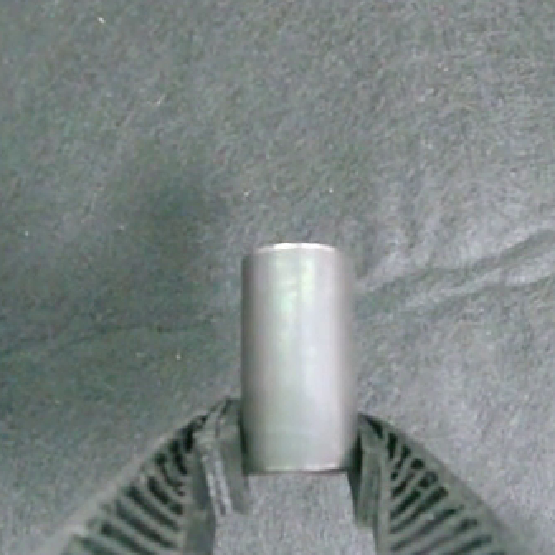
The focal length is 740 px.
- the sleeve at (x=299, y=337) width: 1.9cm.
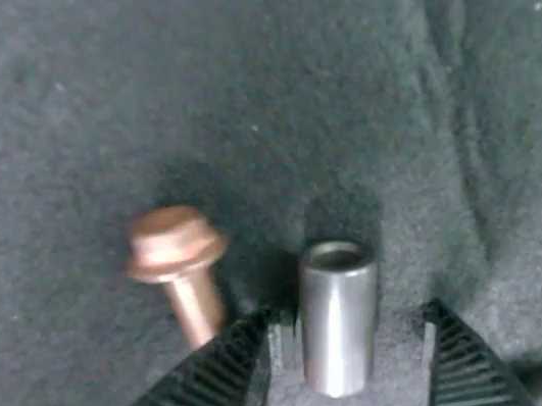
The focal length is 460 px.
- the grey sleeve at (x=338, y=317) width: 1.8cm.
